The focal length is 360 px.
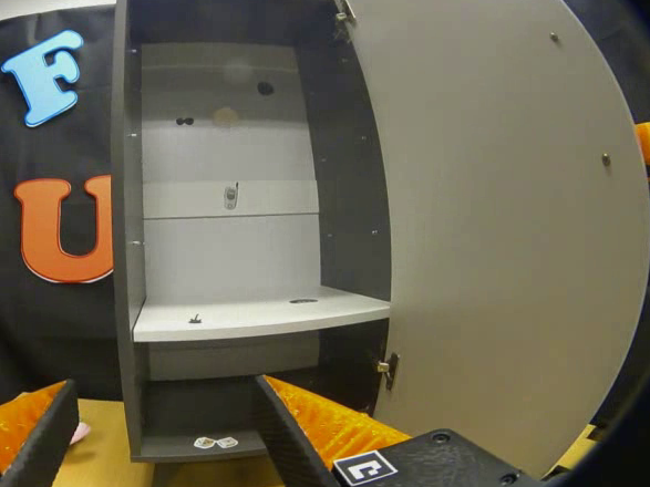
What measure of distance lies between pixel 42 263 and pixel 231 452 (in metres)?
0.648

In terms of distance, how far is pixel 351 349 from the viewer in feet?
1.854

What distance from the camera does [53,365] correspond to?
633 mm

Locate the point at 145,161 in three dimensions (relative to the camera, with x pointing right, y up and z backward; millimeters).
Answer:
(-317, 174, -565)

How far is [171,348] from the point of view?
58.4 cm

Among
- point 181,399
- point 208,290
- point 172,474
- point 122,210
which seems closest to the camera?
point 122,210

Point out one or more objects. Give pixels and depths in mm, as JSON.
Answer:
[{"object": "cabinet", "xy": [244, 214], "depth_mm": 646}]

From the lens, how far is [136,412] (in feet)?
1.090

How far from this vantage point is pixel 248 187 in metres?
0.649

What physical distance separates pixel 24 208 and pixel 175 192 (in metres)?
0.421

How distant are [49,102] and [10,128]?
5.37 inches

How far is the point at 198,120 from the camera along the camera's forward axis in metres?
0.606

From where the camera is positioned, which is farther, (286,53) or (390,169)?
(286,53)

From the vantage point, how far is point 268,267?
2.219ft

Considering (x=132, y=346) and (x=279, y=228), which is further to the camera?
(x=279, y=228)

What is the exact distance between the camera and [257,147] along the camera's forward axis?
656 mm

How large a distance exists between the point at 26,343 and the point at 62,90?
2.569 feet

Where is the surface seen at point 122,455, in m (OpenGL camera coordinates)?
(-0.314, -0.463, -0.471)
